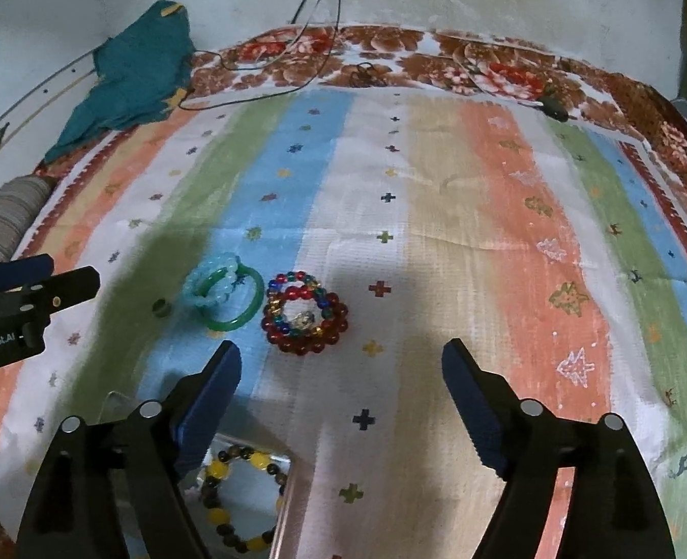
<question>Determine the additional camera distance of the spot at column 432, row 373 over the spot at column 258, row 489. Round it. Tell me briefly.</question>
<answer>by 5 cm</answer>
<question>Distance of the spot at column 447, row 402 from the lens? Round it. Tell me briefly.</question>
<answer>21 cm from the camera.</answer>
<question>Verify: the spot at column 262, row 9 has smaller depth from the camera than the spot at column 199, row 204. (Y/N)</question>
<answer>N</answer>
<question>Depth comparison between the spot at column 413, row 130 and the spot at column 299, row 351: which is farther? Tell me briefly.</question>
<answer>The spot at column 413, row 130 is more distant.</answer>
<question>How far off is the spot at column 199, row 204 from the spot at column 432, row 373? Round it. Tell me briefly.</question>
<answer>Just about 34 cm.</answer>
